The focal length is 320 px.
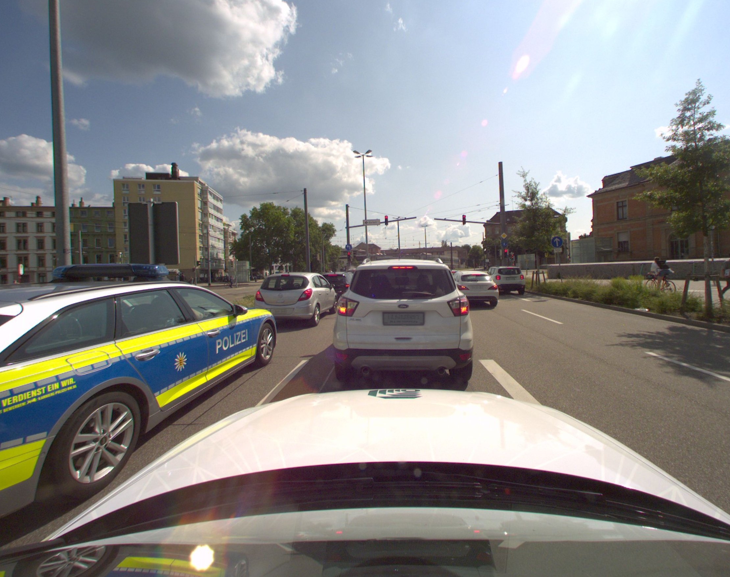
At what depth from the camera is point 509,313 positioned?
34.5ft

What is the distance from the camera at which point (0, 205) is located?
240 feet

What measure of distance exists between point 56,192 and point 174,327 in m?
5.07

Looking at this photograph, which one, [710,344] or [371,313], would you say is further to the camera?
[710,344]

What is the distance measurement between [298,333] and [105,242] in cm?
8366

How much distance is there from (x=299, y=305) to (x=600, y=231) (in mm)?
48717

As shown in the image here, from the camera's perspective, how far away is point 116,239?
71.8 metres

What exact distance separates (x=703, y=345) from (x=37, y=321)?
30.2ft

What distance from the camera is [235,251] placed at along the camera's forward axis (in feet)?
259

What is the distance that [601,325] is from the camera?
25.9ft

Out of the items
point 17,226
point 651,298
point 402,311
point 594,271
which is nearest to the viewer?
point 402,311

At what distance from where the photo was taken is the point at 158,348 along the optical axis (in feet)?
10.0

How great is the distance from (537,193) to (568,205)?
1.89 meters

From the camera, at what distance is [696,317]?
25.2 feet

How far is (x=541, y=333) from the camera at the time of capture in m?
7.16

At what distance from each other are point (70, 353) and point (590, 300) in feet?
49.6

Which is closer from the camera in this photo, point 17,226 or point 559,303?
point 559,303

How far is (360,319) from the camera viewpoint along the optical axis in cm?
376

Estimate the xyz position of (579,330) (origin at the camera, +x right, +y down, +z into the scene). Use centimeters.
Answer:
(520, 99, 738)

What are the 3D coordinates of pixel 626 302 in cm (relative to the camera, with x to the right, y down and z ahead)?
(923, 50, 1055)

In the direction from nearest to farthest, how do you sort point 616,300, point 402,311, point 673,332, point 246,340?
point 402,311 → point 246,340 → point 673,332 → point 616,300

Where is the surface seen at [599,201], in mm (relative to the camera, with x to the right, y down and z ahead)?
(32958, -12038, 41412)

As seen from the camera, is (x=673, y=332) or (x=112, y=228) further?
(x=112, y=228)
